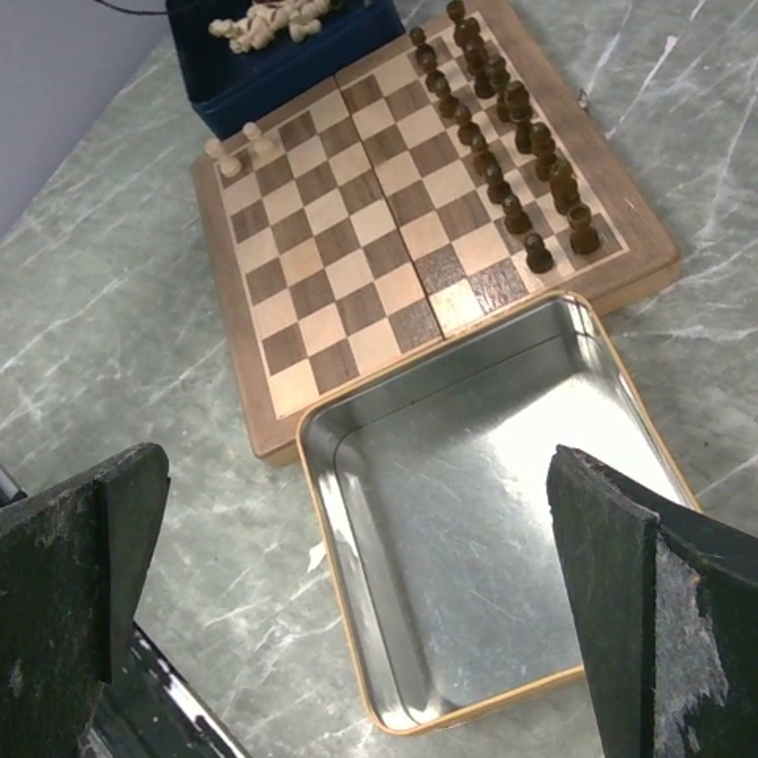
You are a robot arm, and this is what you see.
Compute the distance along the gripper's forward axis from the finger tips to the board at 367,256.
28.4 cm.

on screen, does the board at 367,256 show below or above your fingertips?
Above.

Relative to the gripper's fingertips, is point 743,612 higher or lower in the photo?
Lower.

